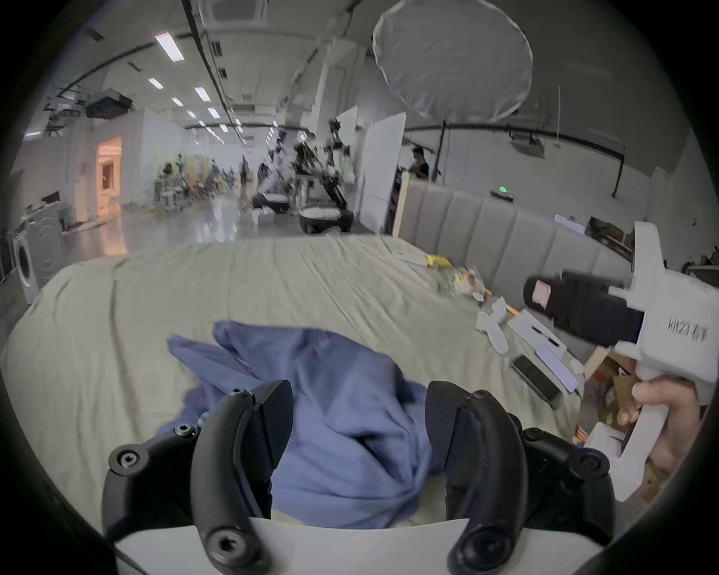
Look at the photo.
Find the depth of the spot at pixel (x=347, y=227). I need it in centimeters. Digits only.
275.0
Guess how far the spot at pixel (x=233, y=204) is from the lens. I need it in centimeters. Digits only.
417.2
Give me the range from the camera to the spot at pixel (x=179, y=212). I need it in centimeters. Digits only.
332.8
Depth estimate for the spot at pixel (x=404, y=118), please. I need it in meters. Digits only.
2.076
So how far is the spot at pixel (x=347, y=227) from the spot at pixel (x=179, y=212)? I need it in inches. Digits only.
152.4
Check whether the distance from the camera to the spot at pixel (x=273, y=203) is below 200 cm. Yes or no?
No
